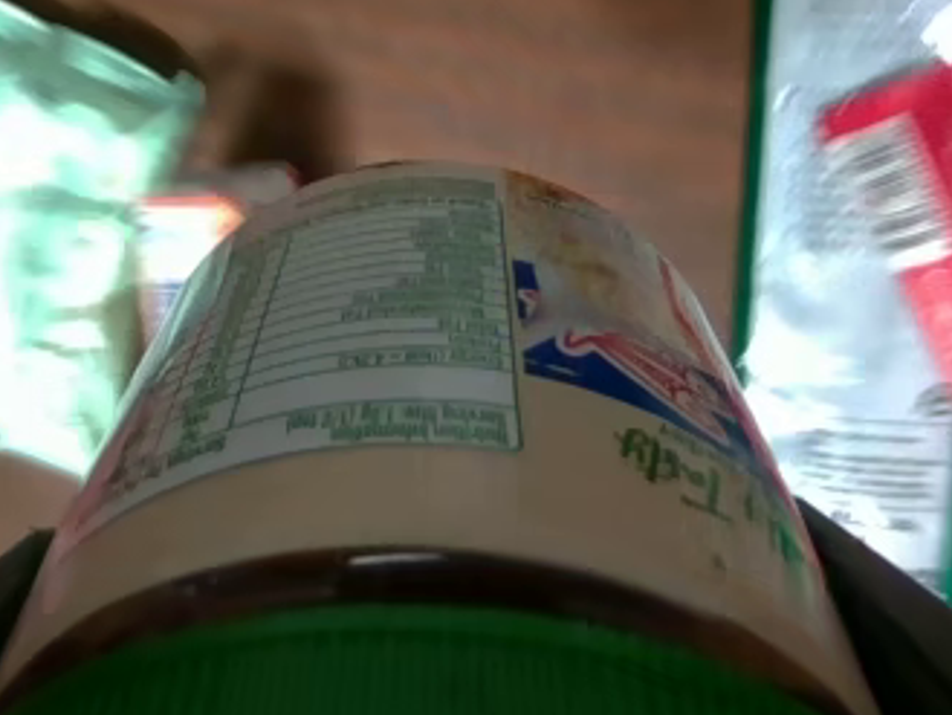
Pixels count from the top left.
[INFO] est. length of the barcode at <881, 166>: 3.3 centimetres
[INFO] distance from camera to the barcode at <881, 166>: 21.4 centimetres
